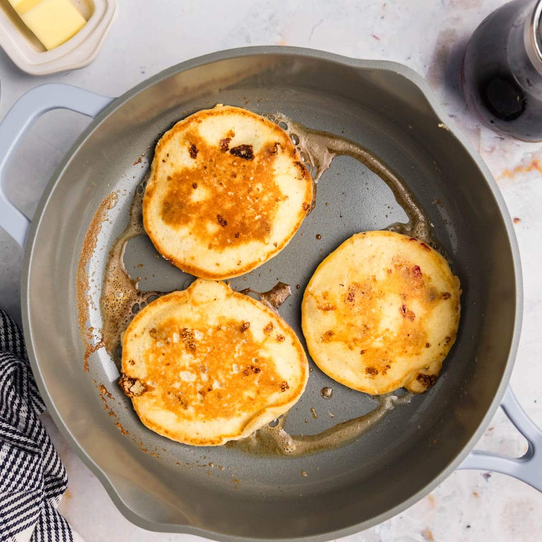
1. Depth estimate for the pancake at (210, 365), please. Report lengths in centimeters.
37.8 centimeters
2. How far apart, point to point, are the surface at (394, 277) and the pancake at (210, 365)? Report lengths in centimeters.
10.9 centimeters
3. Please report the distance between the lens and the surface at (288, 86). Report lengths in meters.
0.377 meters
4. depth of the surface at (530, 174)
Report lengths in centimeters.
37.8 centimeters
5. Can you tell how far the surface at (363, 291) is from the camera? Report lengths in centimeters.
37.6 centimeters
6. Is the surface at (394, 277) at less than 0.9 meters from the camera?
yes
